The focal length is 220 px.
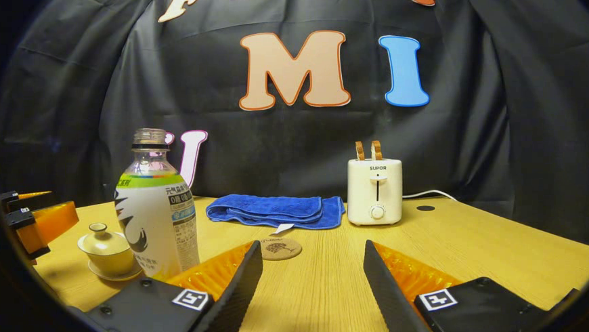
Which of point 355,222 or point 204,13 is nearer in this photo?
point 355,222

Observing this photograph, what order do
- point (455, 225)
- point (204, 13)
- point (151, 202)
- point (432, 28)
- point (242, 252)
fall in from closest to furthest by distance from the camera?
point (151, 202), point (242, 252), point (455, 225), point (432, 28), point (204, 13)

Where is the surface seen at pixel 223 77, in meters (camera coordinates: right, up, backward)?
(-0.258, 0.346, -0.682)

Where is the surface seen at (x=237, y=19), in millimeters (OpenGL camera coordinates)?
(-243, 639, -648)

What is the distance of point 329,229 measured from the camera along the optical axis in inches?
17.19

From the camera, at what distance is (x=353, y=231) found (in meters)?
0.412

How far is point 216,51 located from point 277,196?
64.3cm

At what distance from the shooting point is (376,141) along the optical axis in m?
0.489

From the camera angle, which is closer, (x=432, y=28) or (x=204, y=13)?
(x=432, y=28)

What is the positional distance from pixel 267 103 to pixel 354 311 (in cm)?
63.8

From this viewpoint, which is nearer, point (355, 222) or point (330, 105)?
point (355, 222)

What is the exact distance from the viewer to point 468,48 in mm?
461

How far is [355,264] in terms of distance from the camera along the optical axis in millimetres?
280

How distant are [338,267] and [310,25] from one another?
77.7 cm

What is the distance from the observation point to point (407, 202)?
56.5 centimetres

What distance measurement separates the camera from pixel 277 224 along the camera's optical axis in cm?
47.0

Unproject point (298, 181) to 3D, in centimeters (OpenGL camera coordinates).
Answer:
(1.3, -5.7, -68.3)

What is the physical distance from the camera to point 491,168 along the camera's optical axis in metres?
0.517

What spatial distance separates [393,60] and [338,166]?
1.383 feet

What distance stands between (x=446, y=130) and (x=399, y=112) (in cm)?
16.6

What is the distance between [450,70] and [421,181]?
43.2 cm

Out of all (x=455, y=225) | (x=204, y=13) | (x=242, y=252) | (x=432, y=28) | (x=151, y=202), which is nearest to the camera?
(x=151, y=202)

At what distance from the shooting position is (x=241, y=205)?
535 millimetres
